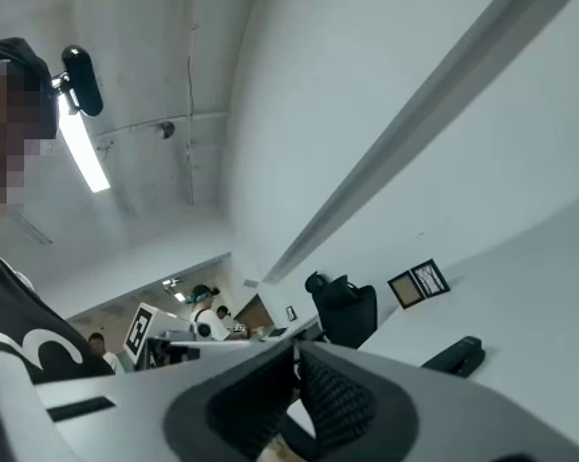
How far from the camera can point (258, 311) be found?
11.634ft

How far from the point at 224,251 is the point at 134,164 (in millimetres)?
1704

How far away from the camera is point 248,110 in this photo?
1.669m

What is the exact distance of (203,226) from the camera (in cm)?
310.7

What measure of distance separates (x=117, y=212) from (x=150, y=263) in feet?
3.048

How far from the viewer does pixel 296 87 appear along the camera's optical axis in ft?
3.681

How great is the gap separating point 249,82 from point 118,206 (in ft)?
8.070

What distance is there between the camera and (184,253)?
9.195 ft

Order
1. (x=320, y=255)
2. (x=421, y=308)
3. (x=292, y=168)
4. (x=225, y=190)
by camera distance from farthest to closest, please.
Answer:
(x=225, y=190), (x=320, y=255), (x=292, y=168), (x=421, y=308)

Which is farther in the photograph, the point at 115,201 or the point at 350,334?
the point at 115,201

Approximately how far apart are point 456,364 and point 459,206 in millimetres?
765

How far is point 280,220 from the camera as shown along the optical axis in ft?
5.910

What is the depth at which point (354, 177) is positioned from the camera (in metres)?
1.114

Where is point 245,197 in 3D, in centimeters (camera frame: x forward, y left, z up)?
(230.4, 49.9, 38.5)

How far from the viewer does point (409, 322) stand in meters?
0.635

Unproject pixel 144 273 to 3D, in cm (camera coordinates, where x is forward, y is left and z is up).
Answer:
(245.9, 201.4, -56.2)

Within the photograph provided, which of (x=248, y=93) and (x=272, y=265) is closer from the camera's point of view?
(x=248, y=93)

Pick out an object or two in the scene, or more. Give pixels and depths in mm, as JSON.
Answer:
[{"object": "handset", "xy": [455, 358], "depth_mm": 254}]
